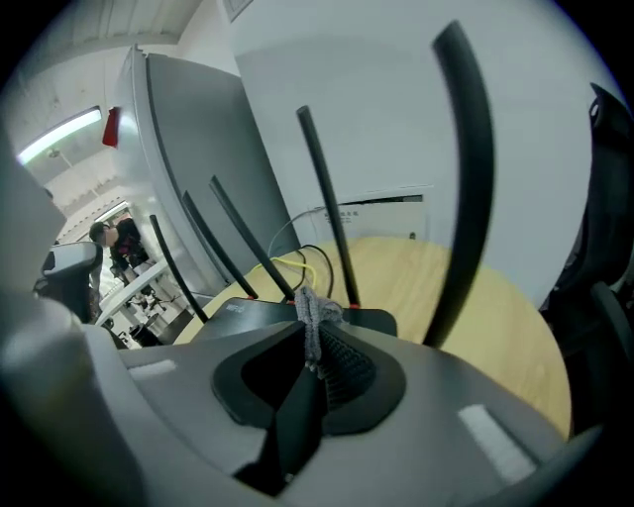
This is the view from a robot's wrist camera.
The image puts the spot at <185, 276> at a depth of 0.393 m.
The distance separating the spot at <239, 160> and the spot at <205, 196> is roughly 0.211 m.
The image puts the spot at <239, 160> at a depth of 0.461 m.
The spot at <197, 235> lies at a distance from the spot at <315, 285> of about 0.333 m.
